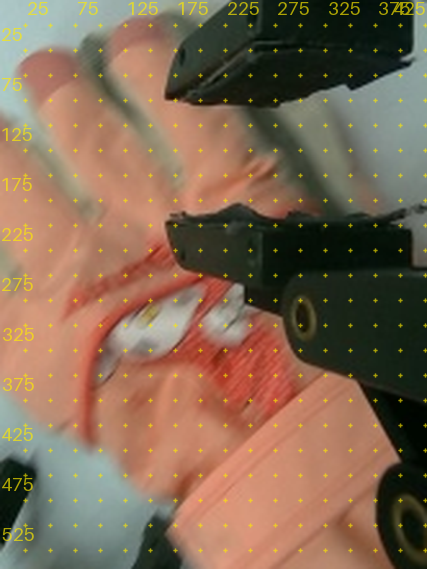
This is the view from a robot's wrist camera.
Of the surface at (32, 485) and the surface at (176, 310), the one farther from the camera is the surface at (32, 485).
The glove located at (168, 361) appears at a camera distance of 18.1 cm.
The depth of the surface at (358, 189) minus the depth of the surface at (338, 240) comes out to 11.2 cm.
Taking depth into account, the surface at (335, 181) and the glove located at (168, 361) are 8.0 cm apart.
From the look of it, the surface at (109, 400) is 18.6 cm from the camera.
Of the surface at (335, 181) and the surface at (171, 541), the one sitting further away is the surface at (171, 541).
